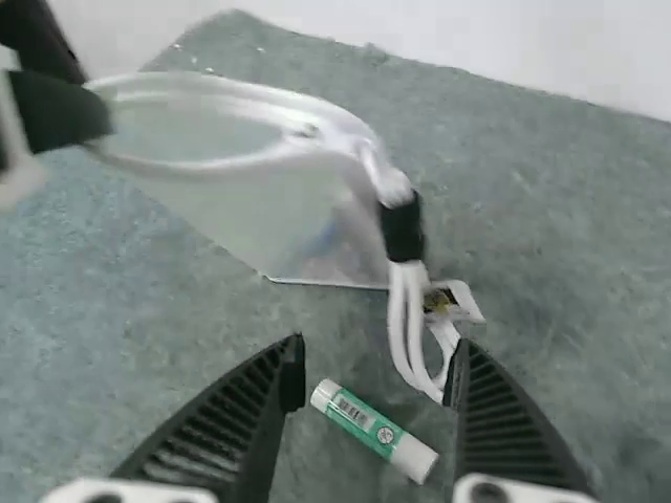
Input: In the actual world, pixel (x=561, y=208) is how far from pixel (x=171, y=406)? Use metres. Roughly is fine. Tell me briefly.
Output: Straight-line distance, pixel (x=561, y=208) to pixel (x=171, y=406): 0.32 metres.
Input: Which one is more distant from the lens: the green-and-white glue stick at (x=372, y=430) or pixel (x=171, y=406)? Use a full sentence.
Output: Comparing the green-and-white glue stick at (x=372, y=430) with pixel (x=171, y=406), the object at greater depth is pixel (x=171, y=406).
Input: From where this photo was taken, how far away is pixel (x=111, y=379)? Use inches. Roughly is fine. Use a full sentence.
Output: Pixel (x=111, y=379) appears at a camera distance of 14 inches.
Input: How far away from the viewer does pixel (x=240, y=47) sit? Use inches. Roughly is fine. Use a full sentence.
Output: In camera coordinates, pixel (x=240, y=47) has a depth of 23 inches.
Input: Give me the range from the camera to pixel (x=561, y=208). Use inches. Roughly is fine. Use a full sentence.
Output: The distance between the lens and pixel (x=561, y=208) is 14 inches.
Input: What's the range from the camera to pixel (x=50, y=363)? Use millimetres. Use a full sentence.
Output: From where the picture was taken, pixel (x=50, y=363) is about 370 millimetres away.
